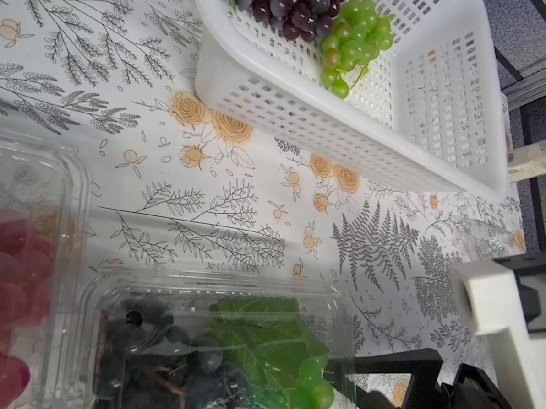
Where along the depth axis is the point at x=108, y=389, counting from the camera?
130mm

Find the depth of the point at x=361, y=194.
366mm

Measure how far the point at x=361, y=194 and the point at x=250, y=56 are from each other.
237mm

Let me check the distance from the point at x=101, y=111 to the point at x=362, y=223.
275mm

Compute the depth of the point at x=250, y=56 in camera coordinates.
167mm

